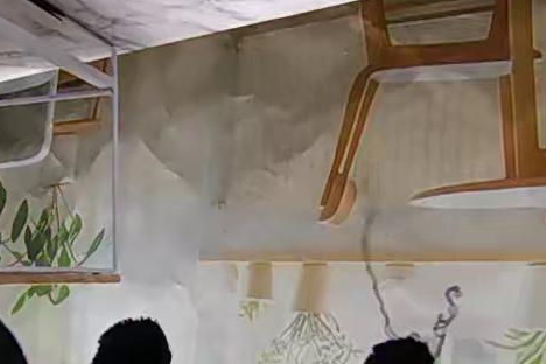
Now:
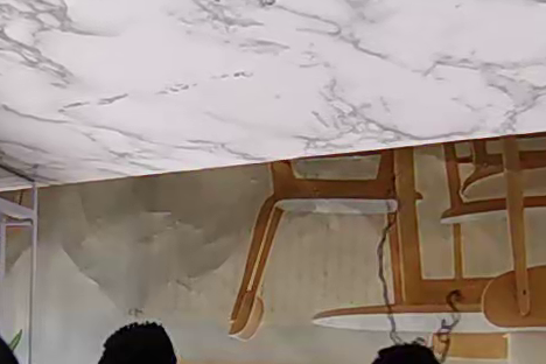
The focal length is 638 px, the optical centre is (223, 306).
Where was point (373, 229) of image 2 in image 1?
[484, 96]
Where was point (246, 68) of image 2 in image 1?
out of view
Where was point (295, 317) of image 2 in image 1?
[392, 199]
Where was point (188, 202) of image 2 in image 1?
[273, 82]
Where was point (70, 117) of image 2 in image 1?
out of view
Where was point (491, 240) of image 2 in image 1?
out of view
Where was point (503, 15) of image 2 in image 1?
out of view
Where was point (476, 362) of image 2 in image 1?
out of view
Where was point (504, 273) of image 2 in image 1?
out of view
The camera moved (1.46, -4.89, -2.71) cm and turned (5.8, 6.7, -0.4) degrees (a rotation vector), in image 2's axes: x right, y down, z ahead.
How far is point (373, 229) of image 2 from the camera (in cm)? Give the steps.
In image 1: (484, 96)
Lens distortion: small
Without the rotation = (484, 96) rotated by (-5.8, -6.7, 0.4) degrees = (396, 174)
Parallax in y = 174 - 229 = -55 px
Pixels from centre = 174 - 306 = -132 px
Depth = (focal length × move down - pixels from centre × move ahead) / parallax = (638 × (-4.89) - (-132) × (-2.71)) / (-55) = (-3119.82 - 357.72) / (-55) = -3477.54 / (-55) = 63.2 cm
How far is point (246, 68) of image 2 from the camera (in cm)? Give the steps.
In image 1: out of view, so can't triangulate
Depth by eye ≈ 29.8 cm
